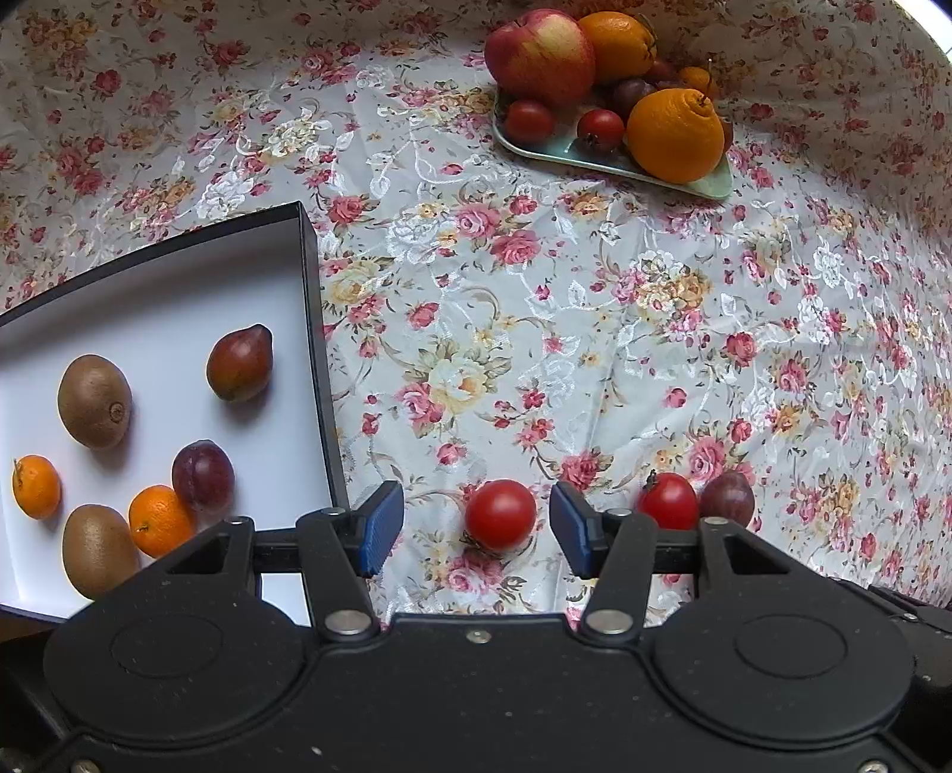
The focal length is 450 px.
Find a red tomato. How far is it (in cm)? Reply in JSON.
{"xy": [500, 511], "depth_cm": 19.8}
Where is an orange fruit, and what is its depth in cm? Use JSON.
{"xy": [676, 135], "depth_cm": 22.6}
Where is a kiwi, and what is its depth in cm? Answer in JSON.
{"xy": [100, 401], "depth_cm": 17.6}
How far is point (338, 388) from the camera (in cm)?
22.7
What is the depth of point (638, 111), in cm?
23.7
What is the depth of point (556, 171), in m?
0.269
